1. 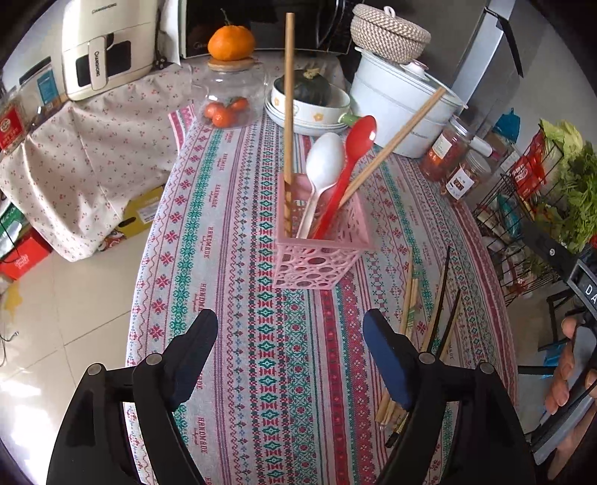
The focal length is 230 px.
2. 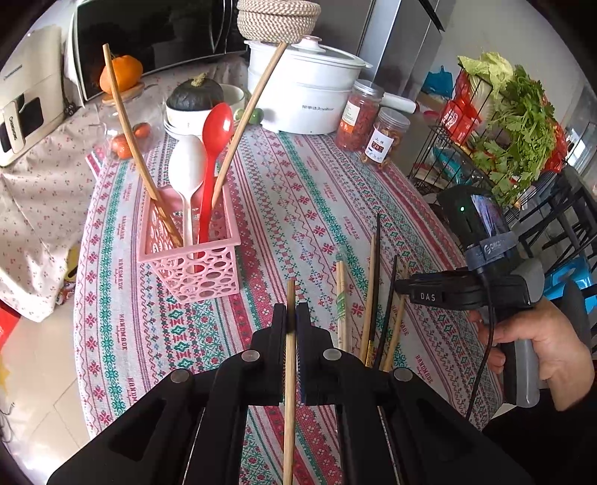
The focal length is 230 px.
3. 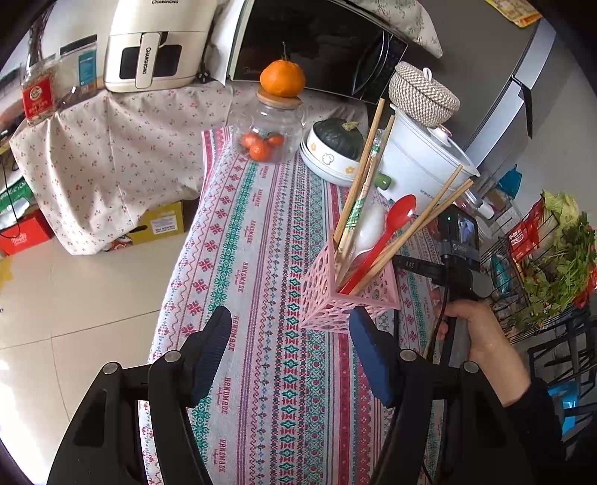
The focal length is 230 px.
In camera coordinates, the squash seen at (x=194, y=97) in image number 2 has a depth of 299 mm.
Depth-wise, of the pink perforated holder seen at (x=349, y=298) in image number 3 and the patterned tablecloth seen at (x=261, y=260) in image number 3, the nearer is the pink perforated holder.
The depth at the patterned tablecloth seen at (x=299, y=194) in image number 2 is 338 mm.
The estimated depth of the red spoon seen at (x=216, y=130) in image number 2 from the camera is 170 mm.
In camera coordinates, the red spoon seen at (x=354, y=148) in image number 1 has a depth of 191 mm.
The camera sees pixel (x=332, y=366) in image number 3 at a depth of 249 mm.
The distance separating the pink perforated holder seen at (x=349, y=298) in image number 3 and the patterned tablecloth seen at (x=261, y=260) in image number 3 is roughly 143 mm.
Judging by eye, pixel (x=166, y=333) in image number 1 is 202 mm from the camera.
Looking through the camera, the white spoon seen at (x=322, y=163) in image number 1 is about 189 mm away.
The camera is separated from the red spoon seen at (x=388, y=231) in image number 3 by 233 mm.
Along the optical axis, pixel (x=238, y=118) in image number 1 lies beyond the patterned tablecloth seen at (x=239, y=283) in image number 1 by 129 mm.
